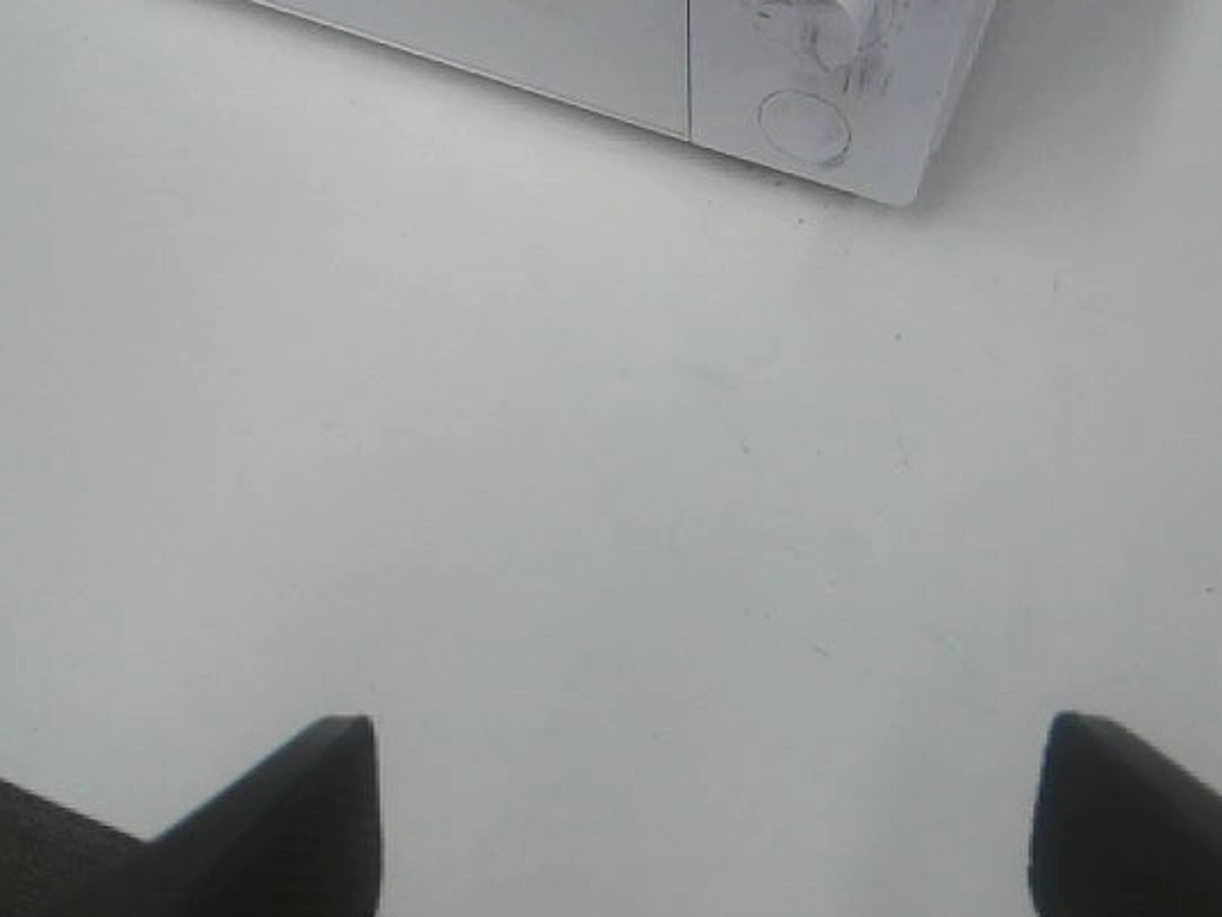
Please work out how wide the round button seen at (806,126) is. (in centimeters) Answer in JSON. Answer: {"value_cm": 3.6}
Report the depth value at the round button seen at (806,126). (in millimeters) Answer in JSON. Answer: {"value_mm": 426}
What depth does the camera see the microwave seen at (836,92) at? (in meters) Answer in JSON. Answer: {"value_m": 0.404}
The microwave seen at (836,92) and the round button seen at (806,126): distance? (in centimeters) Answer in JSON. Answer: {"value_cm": 2.4}
